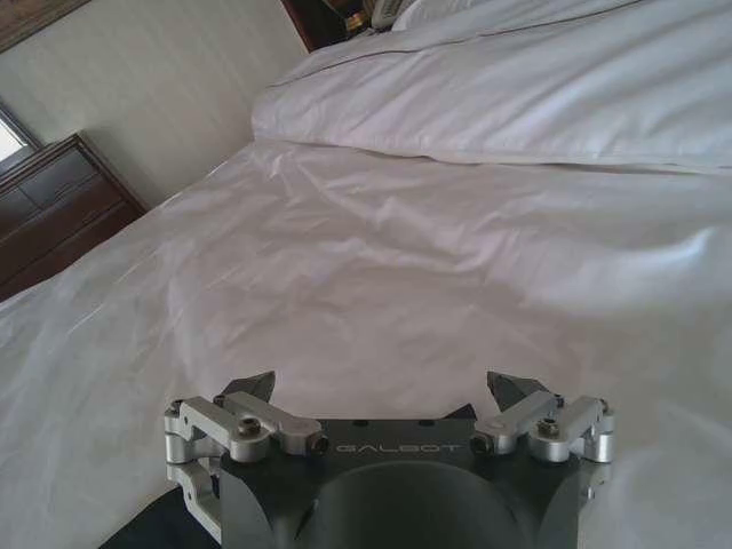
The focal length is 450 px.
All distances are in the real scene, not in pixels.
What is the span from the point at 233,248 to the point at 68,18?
280.2cm

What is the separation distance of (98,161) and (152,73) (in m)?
0.771

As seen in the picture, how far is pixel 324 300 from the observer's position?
0.491 meters

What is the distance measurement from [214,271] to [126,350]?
0.162 metres

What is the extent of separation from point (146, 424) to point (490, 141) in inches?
19.21

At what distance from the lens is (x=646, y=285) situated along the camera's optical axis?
0.308m

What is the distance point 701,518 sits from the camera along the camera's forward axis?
0.659ft

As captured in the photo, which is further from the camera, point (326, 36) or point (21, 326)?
point (326, 36)

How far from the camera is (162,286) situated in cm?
73.9

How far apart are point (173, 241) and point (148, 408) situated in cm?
48.4

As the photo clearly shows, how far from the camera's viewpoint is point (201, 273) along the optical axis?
2.203 feet

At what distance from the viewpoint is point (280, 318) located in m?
0.499

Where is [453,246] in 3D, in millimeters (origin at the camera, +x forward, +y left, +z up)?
(464, -95, 33)

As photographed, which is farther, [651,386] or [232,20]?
[232,20]

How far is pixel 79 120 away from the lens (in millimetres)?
2727

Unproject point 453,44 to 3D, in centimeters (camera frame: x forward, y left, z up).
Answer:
(63.5, -13.2, 33.5)

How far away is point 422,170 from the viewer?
0.618m

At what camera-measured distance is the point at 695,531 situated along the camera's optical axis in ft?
0.653

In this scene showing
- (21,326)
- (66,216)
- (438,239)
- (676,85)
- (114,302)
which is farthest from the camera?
(66,216)

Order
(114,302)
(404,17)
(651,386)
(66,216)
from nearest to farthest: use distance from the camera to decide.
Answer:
(651,386) → (114,302) → (404,17) → (66,216)

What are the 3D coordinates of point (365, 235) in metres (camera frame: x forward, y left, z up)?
(0.569, -0.005, 0.055)

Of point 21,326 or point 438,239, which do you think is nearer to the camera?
point 438,239

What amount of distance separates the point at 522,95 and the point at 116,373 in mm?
600
